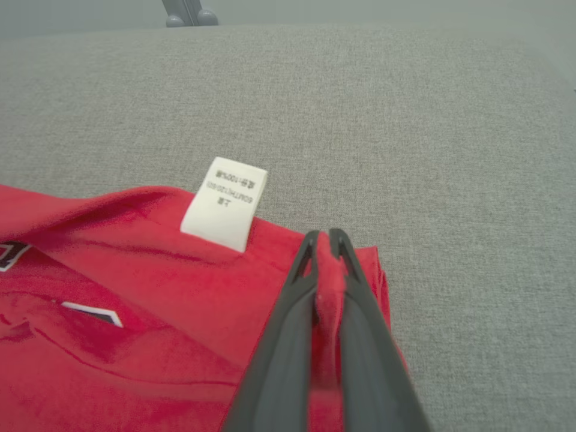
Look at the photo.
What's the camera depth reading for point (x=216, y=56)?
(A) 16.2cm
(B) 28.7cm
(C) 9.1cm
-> (B) 28.7cm
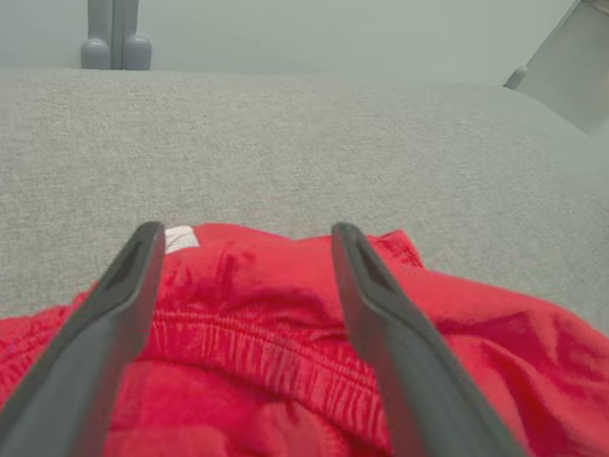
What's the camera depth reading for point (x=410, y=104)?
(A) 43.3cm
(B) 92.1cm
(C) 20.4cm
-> (A) 43.3cm
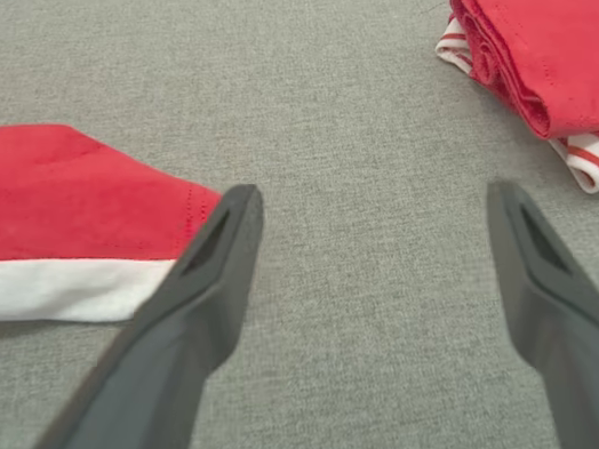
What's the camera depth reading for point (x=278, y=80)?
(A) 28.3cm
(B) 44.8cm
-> (A) 28.3cm
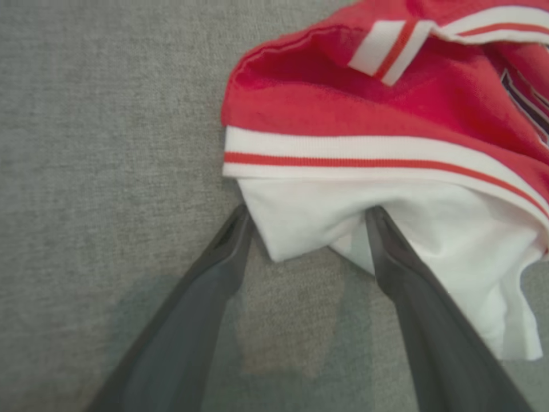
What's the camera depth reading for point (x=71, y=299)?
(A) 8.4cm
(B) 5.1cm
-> (A) 8.4cm
